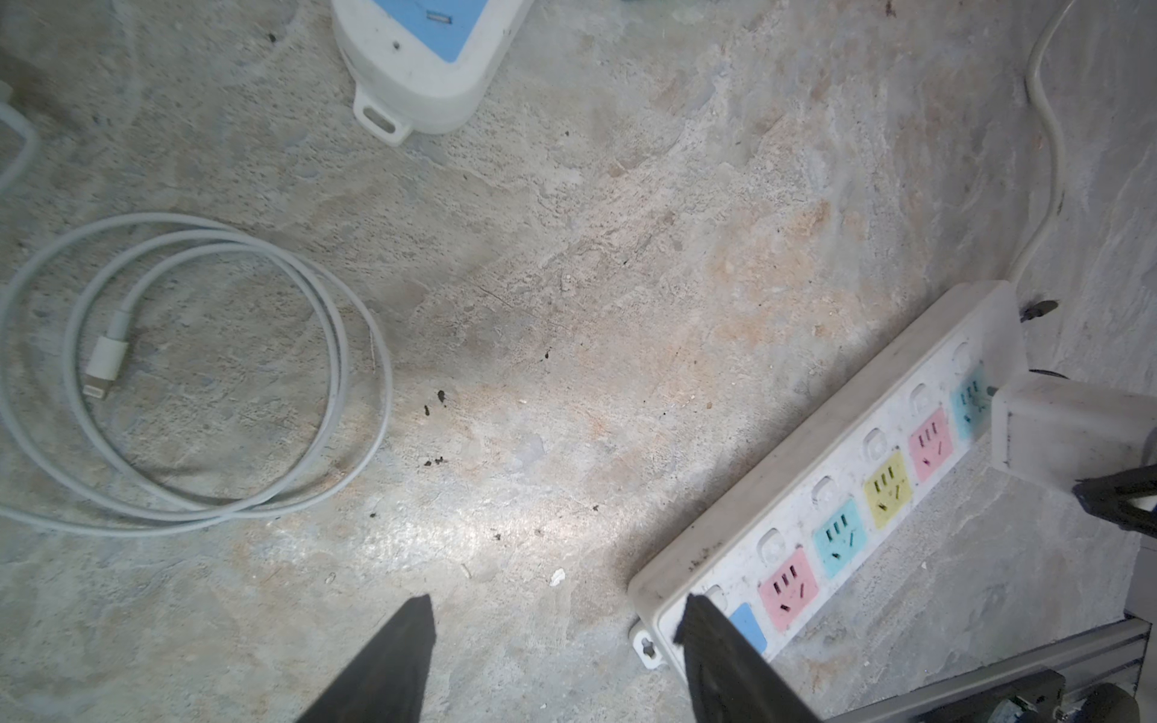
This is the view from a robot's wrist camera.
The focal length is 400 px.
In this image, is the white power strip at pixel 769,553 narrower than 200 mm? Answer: yes
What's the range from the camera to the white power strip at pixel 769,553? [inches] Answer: The white power strip at pixel 769,553 sits about 8.3 in away.
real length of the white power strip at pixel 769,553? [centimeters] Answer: 30.8 cm end to end.
